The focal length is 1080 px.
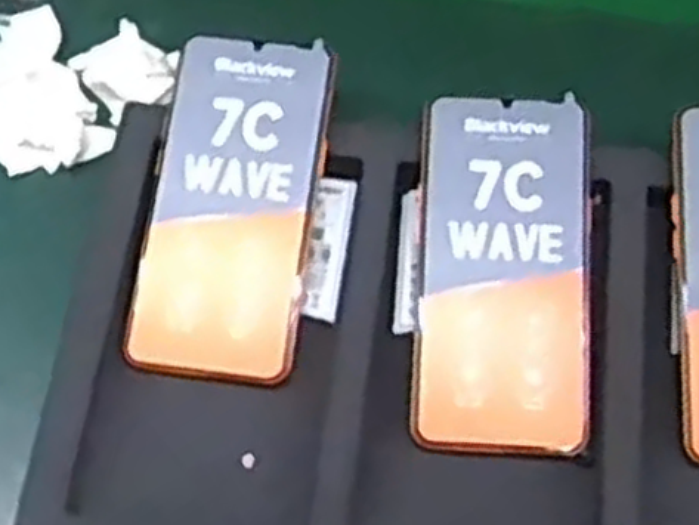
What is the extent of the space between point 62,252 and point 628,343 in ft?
0.861

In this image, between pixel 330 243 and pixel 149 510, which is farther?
pixel 330 243

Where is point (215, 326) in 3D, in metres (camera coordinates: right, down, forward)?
(-0.060, 0.028, 0.482)

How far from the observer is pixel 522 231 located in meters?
0.484

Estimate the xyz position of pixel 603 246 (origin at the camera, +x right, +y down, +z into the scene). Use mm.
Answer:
(114, -7, 486)

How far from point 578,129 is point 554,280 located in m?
0.074

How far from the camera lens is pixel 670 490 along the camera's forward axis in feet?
1.494

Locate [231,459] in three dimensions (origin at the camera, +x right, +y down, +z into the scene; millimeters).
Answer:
(-51, 85, 467)

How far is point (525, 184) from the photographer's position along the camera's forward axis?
48.9cm

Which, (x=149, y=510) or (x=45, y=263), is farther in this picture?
(x=45, y=263)

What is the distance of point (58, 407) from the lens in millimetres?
464

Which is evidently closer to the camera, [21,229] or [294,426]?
[294,426]

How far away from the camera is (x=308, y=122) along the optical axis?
0.504 m

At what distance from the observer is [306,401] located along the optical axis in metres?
0.476

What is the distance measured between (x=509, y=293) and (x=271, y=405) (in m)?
0.115

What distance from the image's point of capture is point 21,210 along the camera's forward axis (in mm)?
525

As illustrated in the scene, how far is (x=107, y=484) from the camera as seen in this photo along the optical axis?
0.455m

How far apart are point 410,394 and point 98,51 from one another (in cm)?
24.0

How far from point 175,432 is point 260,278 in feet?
0.253

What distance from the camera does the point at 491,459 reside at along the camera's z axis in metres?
0.464

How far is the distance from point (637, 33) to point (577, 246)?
170mm
